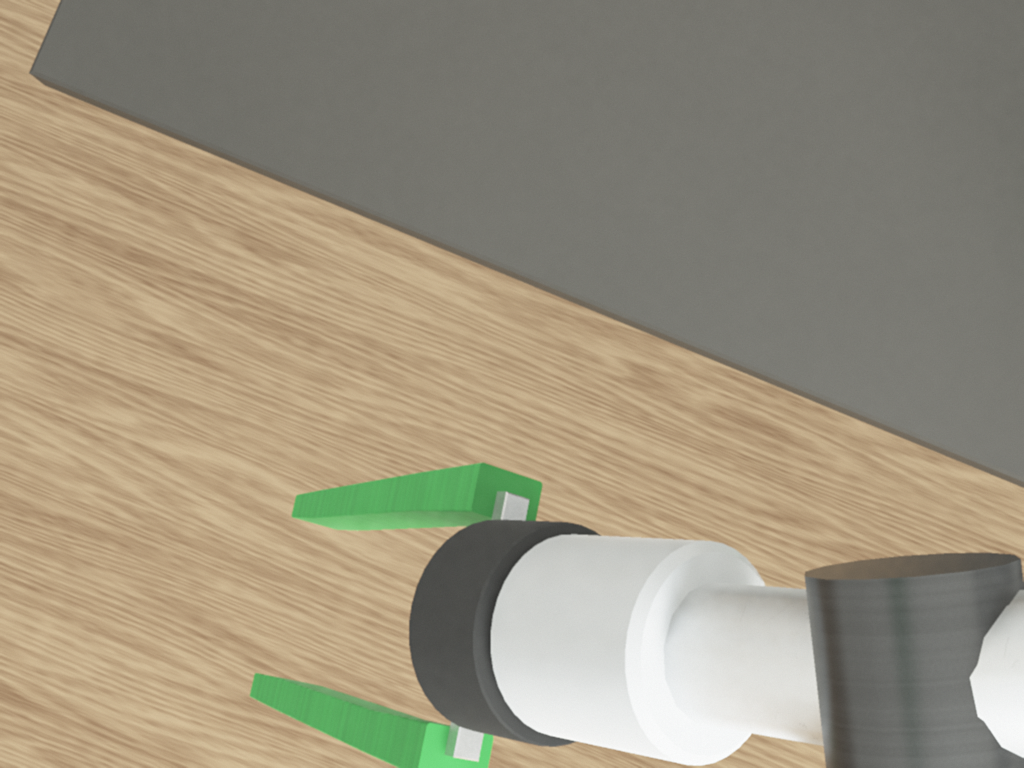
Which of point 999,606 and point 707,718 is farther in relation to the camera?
point 707,718

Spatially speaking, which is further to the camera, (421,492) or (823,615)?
(421,492)

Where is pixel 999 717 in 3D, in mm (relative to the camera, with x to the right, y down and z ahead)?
(111, 76, 326)

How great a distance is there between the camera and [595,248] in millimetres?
745

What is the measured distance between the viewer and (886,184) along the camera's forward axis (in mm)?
747

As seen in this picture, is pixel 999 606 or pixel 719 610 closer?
pixel 999 606

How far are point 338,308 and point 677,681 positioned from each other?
1.25m

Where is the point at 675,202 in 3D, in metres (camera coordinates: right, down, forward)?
(0.085, -0.095, 0.746)

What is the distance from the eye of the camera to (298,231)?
1611mm

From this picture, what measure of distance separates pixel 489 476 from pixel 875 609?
0.19 m

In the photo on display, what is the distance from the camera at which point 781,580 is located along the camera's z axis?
1.59 metres

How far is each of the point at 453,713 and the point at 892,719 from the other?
170mm

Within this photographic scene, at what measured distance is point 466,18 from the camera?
2.462ft

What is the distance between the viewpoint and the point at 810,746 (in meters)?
1.58

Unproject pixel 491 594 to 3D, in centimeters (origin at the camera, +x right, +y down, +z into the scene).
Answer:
(-0.6, 6.5, 44.1)

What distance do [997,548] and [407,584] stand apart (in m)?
0.66

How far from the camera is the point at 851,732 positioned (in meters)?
0.34

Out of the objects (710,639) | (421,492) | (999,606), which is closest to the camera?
(999,606)

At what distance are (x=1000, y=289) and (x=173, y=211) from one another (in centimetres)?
108.6

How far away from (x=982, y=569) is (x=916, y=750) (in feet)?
0.15

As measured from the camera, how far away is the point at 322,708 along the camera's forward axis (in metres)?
0.53

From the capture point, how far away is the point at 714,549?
0.41 meters

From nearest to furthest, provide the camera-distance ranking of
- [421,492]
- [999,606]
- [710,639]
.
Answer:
[999,606] < [710,639] < [421,492]
